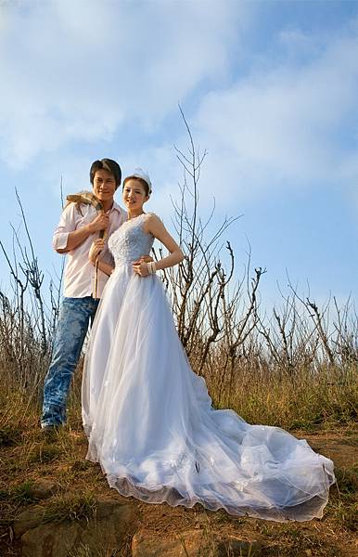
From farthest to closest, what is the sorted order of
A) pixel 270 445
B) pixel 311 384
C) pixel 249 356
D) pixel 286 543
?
pixel 249 356
pixel 311 384
pixel 270 445
pixel 286 543

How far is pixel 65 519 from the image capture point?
325 centimetres

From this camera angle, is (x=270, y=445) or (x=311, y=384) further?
(x=311, y=384)

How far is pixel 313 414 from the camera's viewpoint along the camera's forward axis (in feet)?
17.3

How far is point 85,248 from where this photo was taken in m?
4.38

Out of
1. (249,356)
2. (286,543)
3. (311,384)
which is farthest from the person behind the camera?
(249,356)

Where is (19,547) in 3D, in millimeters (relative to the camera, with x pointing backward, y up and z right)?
(-3211, -1590, -942)

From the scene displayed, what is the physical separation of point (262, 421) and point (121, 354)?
70.8 inches

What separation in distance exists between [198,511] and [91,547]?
0.64 metres

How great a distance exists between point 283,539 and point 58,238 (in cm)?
269

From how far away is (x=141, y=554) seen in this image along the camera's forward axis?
2.89 m

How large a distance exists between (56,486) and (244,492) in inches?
48.6

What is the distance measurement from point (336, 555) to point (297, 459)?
688mm

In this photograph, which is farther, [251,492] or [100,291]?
[100,291]

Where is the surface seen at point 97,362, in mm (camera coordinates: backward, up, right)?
(-3955, -612, -592)

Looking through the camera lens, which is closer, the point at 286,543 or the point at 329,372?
the point at 286,543

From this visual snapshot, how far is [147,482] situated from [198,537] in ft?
1.61

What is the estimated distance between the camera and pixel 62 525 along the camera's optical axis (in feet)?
10.6

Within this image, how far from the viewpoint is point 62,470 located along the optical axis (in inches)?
147

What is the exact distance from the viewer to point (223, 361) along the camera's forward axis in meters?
6.26

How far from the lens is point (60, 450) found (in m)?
4.02

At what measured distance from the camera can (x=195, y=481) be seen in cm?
322

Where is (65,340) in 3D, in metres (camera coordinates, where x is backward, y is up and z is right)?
(-4.23, -0.48, -0.89)
